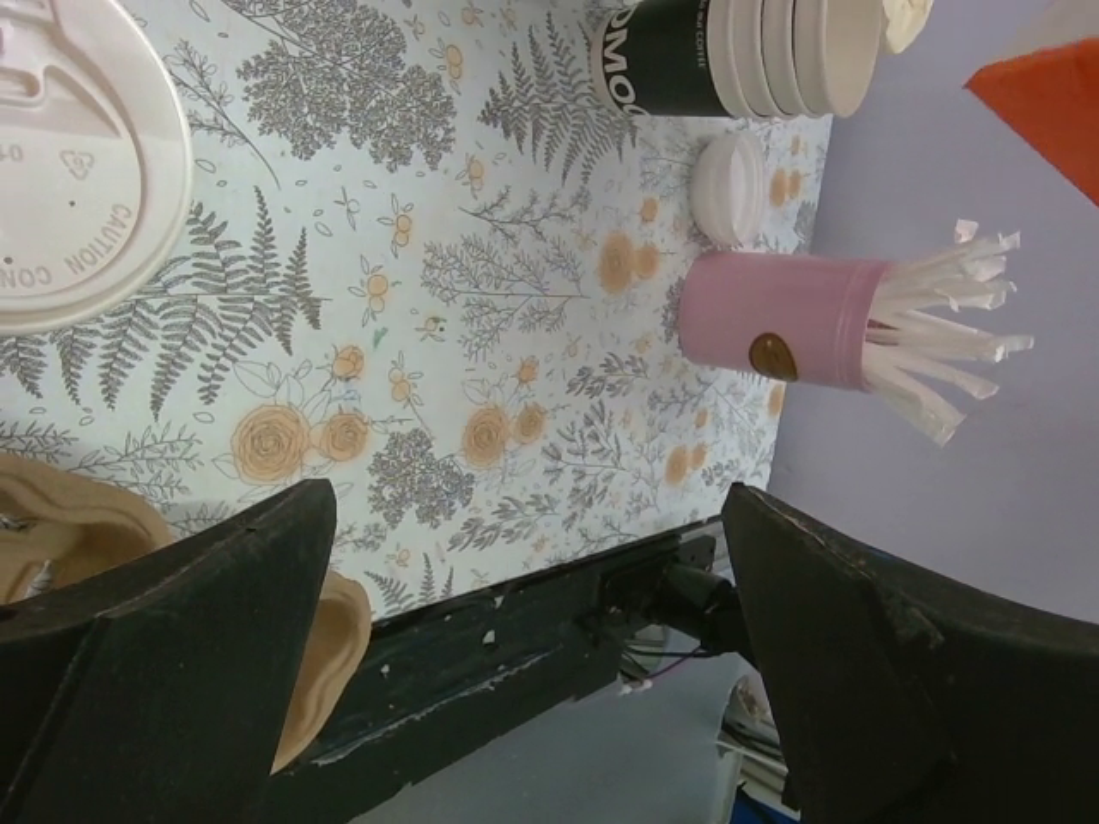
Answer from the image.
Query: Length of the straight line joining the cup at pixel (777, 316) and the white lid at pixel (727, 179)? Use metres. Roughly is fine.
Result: It comes to 0.12 metres.
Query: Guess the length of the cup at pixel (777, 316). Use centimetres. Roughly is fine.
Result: It's 15 centimetres long.
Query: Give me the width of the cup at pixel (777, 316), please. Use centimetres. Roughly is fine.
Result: The cup at pixel (777, 316): about 10 centimetres.
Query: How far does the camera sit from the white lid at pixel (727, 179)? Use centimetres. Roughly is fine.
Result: It's roughly 54 centimetres from the lens.
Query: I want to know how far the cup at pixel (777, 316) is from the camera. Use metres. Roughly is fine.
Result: The cup at pixel (777, 316) sits about 0.53 metres away.
